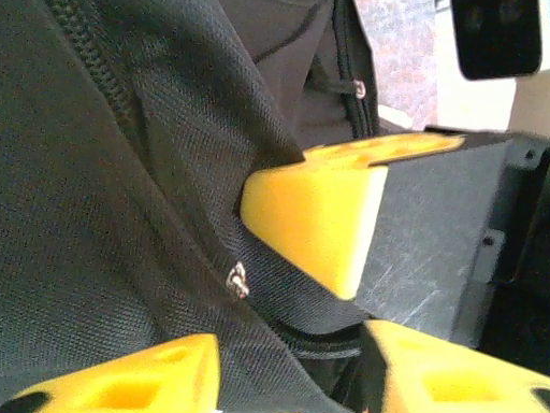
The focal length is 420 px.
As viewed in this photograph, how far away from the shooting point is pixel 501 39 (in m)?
0.131

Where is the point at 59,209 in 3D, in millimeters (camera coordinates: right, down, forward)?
(-58, 1, 115)

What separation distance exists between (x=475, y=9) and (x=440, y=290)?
0.314 feet

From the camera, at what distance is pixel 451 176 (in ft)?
0.338

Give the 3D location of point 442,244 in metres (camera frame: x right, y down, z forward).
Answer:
(0.042, 0.010, 0.107)

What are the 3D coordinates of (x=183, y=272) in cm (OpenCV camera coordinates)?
(-2.5, 1.8, 11.6)

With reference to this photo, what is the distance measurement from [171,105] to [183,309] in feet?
0.180

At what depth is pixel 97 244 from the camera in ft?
0.393

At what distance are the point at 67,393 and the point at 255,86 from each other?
76 mm

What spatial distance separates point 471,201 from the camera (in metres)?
0.106

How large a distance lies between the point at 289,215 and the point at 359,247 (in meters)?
0.020

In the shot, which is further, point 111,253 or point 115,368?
point 111,253

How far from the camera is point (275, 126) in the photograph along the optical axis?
0.113 meters

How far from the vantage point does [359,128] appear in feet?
0.915

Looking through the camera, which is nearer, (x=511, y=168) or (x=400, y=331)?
(x=400, y=331)

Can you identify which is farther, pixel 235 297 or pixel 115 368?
pixel 235 297

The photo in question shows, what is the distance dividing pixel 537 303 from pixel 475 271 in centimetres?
2.0

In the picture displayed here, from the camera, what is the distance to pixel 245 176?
4.71 inches

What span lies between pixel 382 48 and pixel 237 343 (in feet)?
1.595

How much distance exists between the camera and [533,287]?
0.117m

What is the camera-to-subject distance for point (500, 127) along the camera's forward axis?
678 mm
